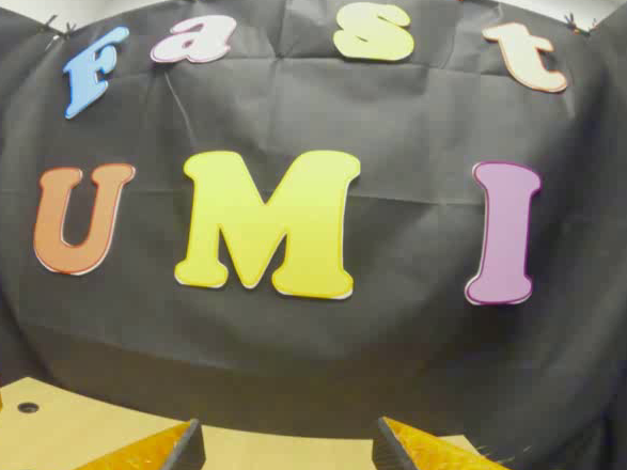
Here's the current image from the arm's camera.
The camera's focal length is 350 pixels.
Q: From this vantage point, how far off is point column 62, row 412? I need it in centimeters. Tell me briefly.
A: Approximately 53.4 cm.
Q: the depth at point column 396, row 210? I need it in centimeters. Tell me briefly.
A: It's about 65.5 cm away.
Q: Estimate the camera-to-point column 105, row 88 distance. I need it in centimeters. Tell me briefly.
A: 76.5 cm, roughly.
